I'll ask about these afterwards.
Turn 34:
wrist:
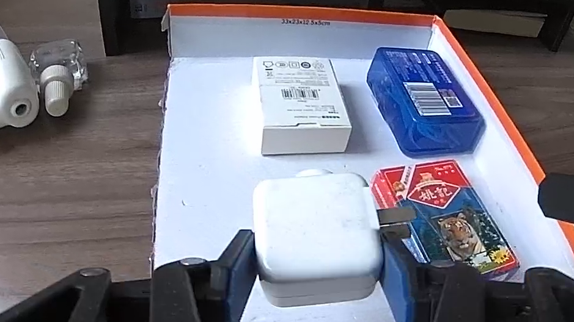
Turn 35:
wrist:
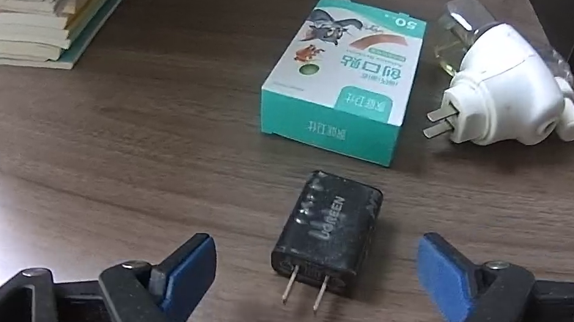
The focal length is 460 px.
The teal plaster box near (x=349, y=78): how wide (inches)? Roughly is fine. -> 3
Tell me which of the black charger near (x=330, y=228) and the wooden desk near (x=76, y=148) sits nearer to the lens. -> black charger
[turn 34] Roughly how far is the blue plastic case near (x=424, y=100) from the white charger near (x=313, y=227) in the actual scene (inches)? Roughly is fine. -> 8
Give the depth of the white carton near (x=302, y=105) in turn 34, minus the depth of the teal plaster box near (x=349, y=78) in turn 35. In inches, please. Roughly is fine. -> 3
